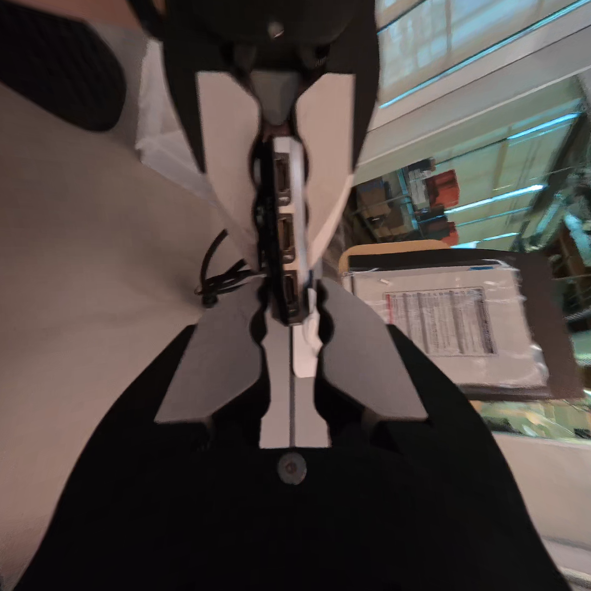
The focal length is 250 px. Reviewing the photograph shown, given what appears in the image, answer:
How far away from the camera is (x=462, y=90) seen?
266.5 cm

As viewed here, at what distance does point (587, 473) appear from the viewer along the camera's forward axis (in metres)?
2.620

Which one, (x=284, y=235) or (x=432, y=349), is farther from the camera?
(x=432, y=349)

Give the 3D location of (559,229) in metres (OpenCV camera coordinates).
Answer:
(4.450, -1.118, 4.181)

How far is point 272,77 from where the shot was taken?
123 millimetres

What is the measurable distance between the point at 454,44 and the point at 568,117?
2.066m

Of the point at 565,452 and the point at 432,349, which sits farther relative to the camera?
the point at 565,452

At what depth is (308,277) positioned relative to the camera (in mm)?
123

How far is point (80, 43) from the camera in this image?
26.5 cm

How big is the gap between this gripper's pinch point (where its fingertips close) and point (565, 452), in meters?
4.299

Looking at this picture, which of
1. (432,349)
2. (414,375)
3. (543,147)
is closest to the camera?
(414,375)

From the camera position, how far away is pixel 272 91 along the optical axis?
128mm

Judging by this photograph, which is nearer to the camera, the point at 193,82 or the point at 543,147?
the point at 193,82

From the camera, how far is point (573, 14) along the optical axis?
214.3 centimetres

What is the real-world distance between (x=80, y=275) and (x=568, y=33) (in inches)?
162.21

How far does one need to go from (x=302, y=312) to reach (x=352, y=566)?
0.089m

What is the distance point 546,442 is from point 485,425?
13.794 ft

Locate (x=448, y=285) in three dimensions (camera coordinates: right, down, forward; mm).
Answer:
(297, -19, 482)

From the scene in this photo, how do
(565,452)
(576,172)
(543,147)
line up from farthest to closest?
(543,147), (576,172), (565,452)

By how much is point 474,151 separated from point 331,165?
15.724 ft

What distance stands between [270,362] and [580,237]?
489.3 centimetres

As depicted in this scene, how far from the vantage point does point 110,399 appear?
0.844 ft

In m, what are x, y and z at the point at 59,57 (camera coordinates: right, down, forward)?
(-0.235, -0.238, 0.248)

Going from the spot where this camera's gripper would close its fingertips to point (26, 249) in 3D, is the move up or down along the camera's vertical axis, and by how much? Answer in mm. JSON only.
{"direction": "up", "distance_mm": 33}

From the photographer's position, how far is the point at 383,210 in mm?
3733

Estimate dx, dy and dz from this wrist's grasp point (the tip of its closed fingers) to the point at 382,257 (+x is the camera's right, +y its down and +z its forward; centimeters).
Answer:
(18.6, -7.3, 38.2)

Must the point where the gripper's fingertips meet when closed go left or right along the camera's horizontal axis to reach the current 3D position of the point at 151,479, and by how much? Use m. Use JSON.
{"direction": "left", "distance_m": 0.027}
